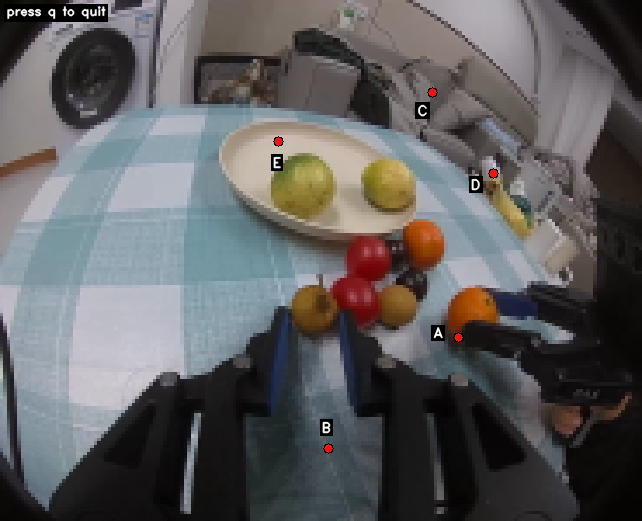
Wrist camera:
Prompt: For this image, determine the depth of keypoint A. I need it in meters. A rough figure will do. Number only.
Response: 0.14

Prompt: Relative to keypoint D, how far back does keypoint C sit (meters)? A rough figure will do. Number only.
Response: 0.42

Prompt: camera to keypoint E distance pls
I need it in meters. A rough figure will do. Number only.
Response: 0.27

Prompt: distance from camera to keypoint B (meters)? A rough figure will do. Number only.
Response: 0.09

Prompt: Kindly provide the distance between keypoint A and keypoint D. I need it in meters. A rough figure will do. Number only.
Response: 0.78

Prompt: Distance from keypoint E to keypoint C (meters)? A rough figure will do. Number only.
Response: 1.31

